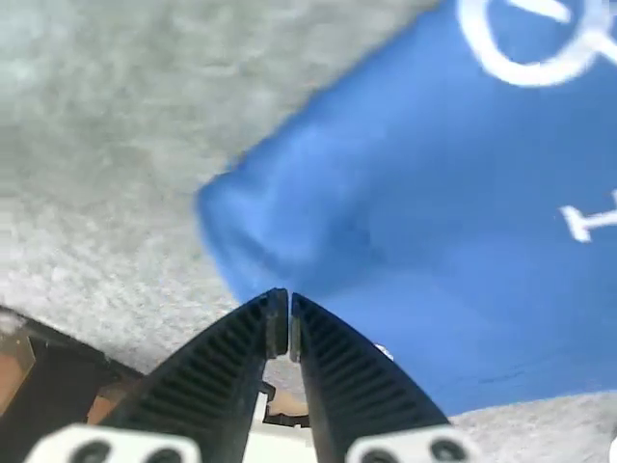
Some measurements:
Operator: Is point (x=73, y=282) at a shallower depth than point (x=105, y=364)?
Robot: Yes
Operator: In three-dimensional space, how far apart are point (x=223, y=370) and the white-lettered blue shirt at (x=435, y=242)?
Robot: Roughly 9.8 cm in a straight line.
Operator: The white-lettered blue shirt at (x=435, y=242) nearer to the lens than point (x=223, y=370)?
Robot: No
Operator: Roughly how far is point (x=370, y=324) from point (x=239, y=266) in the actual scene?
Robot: Just about 6.3 cm.
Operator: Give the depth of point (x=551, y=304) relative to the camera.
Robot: I'd estimate 17.8 cm.
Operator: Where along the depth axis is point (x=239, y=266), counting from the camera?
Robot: About 18.6 cm.
